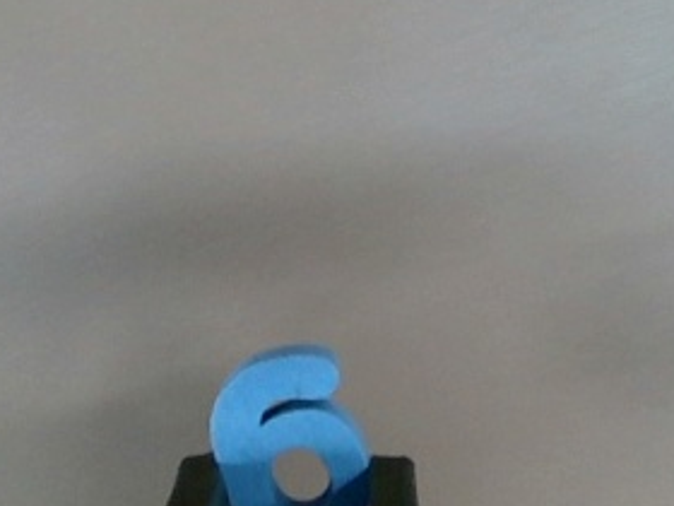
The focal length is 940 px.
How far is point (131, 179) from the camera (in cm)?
25.9
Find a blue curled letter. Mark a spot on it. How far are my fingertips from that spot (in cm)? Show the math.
Where the fingertips would meet: pixel (297, 502), depth: about 16.4 cm
Blue curled letter: pixel (275, 406), depth: about 15.2 cm
Forward = object depth - fingertip depth = 15.2 - 16.4 = -1.2 cm
Right of the fingertips: about -0.3 cm
Down from the fingertips: about -2.0 cm
Total distance = sqrt(forward^2 + right^2 + down^2) = sqrt((-1.2)^2 + (-0.3)^2 + (-2.0)^2) = 2.4 cm
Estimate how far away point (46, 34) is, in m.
0.26
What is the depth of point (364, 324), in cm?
25.3
